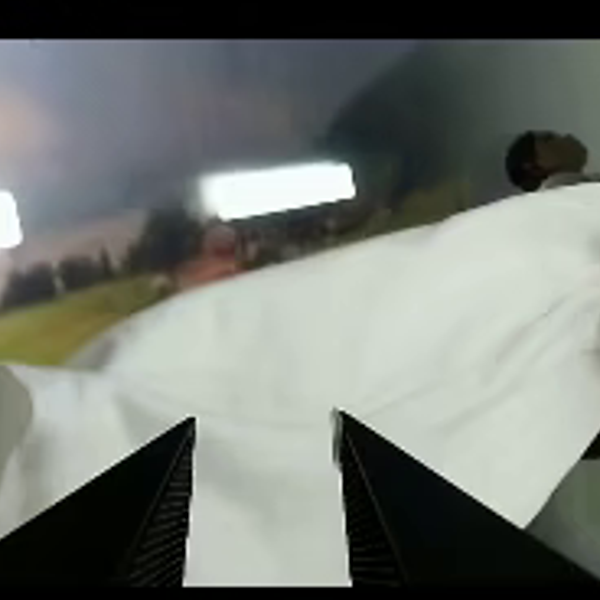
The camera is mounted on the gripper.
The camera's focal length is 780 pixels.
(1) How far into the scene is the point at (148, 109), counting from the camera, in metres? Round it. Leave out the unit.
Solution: 0.30
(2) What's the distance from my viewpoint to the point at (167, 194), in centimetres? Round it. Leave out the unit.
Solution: 30
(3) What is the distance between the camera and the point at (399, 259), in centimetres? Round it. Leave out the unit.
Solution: 41
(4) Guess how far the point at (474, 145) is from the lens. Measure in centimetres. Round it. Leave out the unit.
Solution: 53
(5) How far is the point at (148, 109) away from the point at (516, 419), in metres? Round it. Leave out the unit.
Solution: 0.33
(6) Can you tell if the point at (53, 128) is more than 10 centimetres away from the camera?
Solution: Yes
